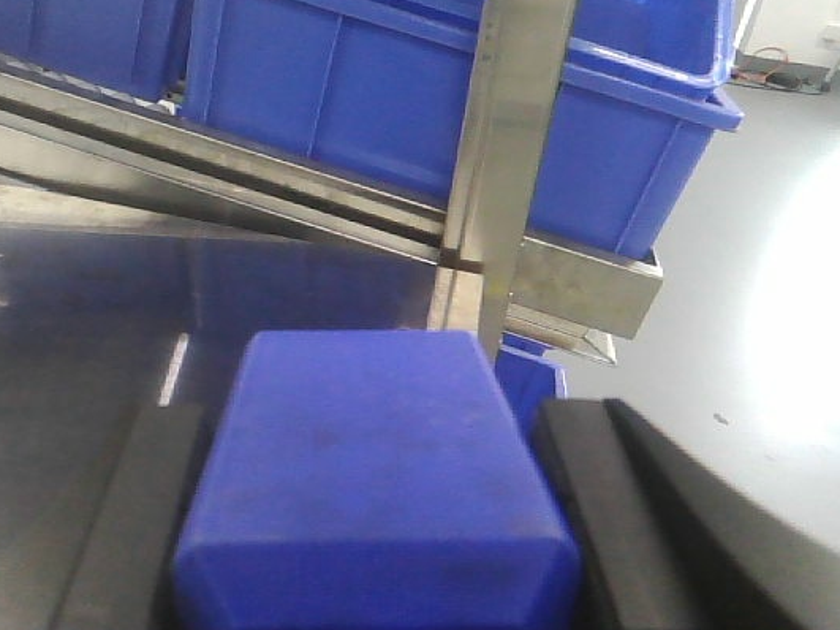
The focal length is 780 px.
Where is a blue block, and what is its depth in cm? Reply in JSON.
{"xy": [374, 505], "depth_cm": 8.2}
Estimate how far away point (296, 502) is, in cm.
8.4
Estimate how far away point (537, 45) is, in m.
0.549
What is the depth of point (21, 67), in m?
0.721
